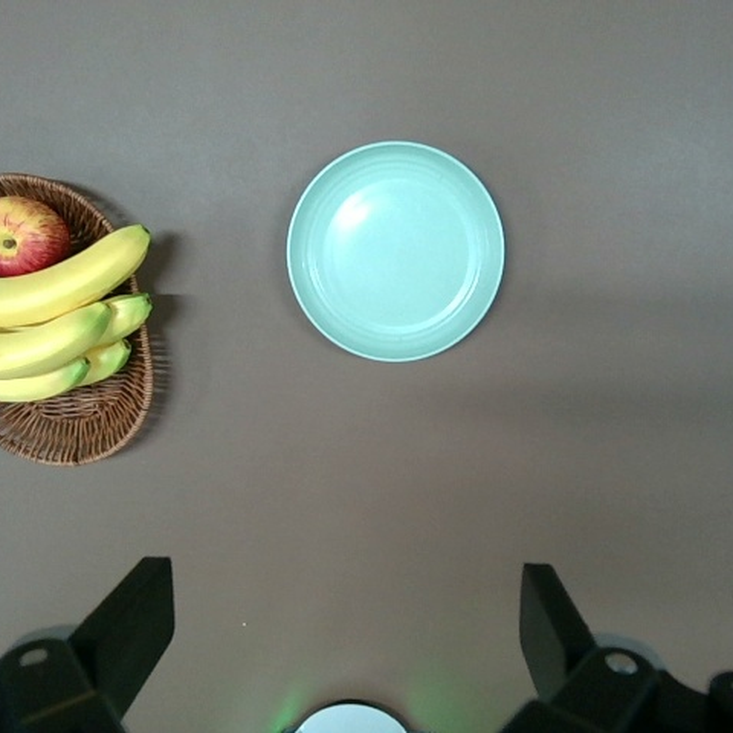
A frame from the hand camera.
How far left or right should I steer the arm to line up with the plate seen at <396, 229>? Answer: Right by 20 mm
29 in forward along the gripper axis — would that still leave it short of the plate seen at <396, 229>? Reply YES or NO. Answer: NO
